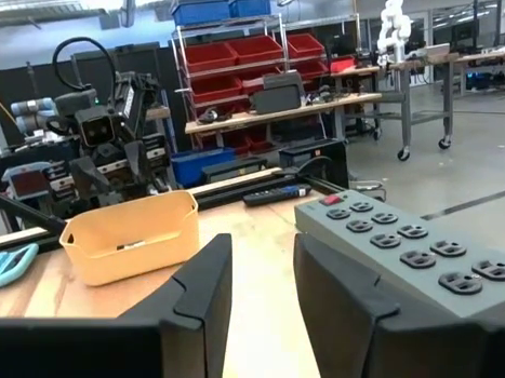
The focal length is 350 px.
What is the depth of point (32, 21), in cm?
435.3
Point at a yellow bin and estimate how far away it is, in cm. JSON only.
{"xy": [141, 248], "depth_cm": 49.2}
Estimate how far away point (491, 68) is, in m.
5.014
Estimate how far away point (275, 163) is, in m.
2.573
